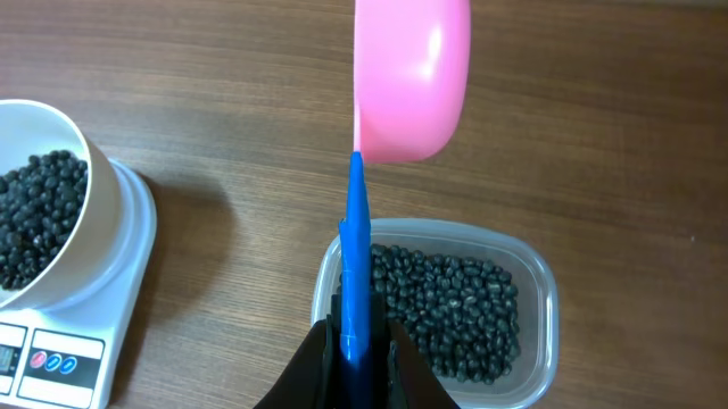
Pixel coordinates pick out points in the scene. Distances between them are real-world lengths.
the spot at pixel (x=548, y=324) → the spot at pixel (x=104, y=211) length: 33 centimeters.
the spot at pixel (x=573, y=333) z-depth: 30 centimeters.
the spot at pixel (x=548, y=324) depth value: 24 centimeters.
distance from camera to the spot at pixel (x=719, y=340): 29 centimeters.
